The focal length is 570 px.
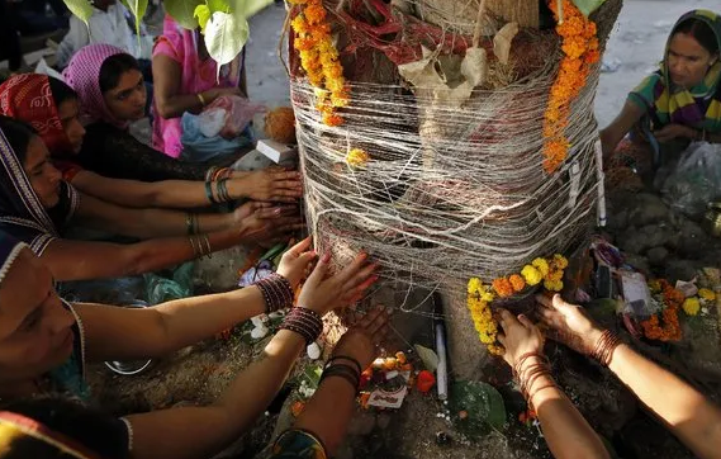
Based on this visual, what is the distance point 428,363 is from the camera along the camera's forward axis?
2.24 meters

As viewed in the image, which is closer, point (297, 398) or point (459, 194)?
point (459, 194)

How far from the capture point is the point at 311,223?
224 centimetres

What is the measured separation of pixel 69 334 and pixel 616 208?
8.88 feet

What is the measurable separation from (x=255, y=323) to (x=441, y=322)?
805 millimetres

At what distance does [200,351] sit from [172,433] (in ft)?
3.01

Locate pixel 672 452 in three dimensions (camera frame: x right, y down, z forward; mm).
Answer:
(1244, 887, 2272)

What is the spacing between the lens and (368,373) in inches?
87.5

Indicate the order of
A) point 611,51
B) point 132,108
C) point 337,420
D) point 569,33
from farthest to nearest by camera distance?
1. point 611,51
2. point 132,108
3. point 337,420
4. point 569,33

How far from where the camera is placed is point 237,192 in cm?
259

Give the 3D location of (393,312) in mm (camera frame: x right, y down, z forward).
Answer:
(128, 321, 2224)

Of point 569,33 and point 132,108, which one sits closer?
point 569,33

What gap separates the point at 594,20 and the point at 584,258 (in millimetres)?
963

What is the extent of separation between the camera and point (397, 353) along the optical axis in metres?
2.29

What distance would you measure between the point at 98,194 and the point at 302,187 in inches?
40.0

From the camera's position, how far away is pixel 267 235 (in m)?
2.65

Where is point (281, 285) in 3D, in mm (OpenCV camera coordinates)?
(-296, 213, 2179)

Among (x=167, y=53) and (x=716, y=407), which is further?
(x=167, y=53)

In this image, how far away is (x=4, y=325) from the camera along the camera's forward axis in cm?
129

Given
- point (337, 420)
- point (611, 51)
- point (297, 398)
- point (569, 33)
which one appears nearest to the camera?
point (569, 33)

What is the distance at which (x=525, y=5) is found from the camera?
1.54 metres

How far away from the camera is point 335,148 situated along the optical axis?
1.85m

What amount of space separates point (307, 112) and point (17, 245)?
92 cm
